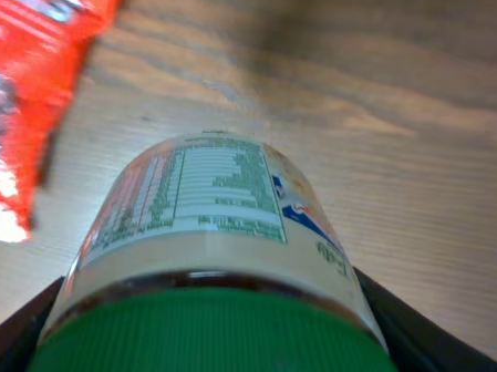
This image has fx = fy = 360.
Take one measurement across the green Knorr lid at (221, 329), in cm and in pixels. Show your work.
Actual size: about 5.0 cm
Opposite edges: (60, 329), (360, 329)
Apparent size = 360 - 60 = 300 px
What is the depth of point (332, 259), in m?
0.071
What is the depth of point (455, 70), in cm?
19.7
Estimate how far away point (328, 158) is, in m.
0.218
